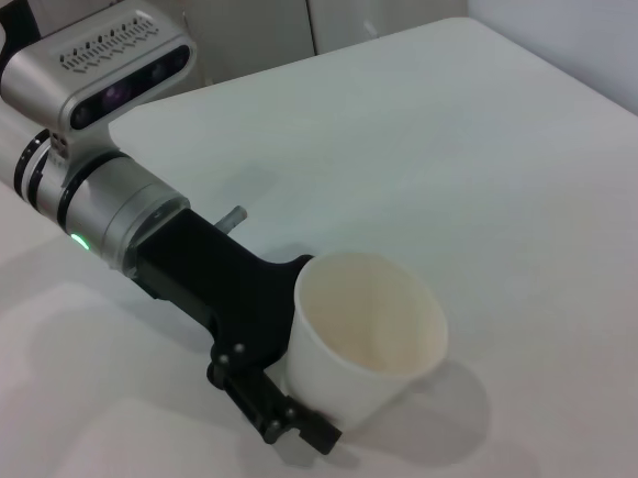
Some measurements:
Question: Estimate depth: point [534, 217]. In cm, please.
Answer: Maybe 50.6 centimeters.

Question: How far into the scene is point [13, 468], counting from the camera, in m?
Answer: Roughly 0.389 meters from the viewpoint.

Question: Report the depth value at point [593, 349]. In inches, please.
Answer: Close to 15.8 inches.

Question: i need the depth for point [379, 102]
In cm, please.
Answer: 68.6 centimeters or so.

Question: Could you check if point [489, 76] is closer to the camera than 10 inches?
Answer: no

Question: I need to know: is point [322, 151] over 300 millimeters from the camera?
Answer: yes

